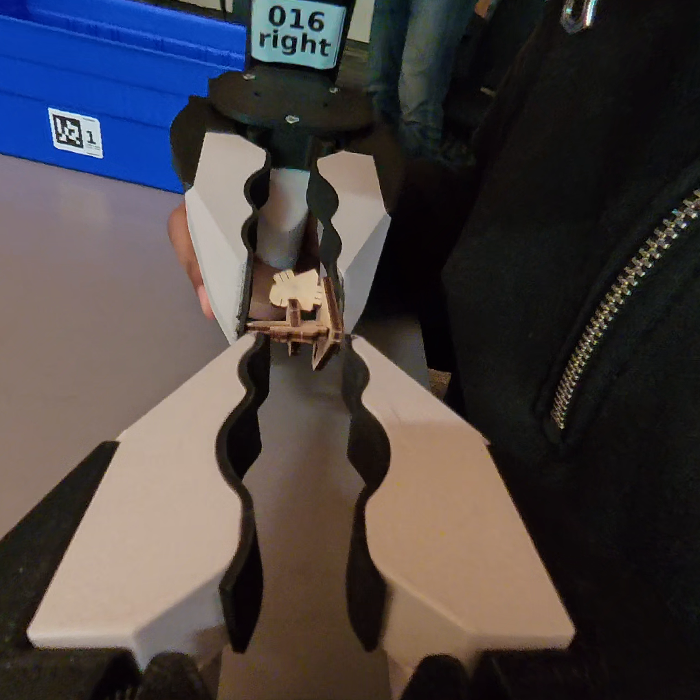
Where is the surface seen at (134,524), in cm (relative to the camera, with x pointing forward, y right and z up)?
(7.4, -3.3, -2.6)

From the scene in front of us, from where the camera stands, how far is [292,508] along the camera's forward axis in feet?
0.703

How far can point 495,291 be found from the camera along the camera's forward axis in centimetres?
21.0

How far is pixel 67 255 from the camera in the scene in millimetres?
330

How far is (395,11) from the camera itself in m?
1.915

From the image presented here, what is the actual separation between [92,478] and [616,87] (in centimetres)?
17.7

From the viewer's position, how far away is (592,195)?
170 mm

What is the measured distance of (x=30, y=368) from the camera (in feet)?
0.799

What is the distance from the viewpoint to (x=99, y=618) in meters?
0.061

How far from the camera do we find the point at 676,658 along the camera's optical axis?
62 millimetres

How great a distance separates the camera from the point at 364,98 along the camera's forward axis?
0.250m

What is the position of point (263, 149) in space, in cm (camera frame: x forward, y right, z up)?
(22.7, -3.9, 8.4)

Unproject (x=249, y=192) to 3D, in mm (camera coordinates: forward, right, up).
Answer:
(187, -37, 55)
